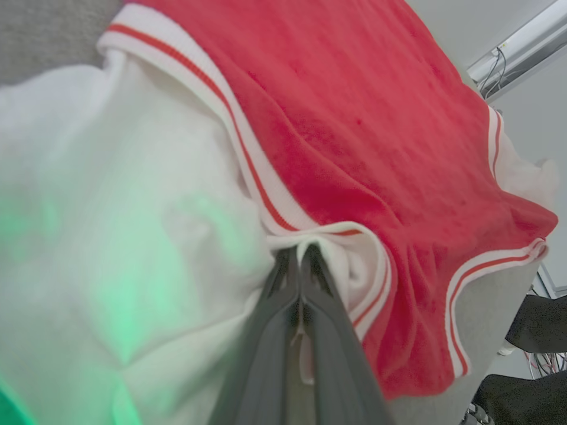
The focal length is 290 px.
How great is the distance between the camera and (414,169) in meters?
0.177

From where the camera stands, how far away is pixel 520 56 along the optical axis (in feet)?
3.310

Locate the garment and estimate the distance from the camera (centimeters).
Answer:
[370,118], 16.7 centimeters

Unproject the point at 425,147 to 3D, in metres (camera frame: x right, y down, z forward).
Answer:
(0.101, -0.047, 0.200)

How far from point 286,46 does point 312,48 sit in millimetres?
21

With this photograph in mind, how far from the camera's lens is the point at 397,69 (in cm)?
21.4

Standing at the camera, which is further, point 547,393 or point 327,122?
point 547,393

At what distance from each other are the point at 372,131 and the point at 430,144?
2.79 inches

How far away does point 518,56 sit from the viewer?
1.009 meters

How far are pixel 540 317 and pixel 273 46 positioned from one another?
967mm

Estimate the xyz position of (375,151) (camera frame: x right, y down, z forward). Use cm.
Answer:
(5.1, -3.4, 15.7)

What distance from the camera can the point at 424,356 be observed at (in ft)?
0.410

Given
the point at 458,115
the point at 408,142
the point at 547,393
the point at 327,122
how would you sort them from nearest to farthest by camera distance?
the point at 327,122 < the point at 408,142 < the point at 458,115 < the point at 547,393

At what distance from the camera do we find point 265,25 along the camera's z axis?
0.141m

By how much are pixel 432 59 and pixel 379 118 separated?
0.487 feet

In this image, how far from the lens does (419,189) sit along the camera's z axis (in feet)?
0.566

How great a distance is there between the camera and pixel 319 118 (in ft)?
0.429

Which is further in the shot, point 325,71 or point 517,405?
point 517,405
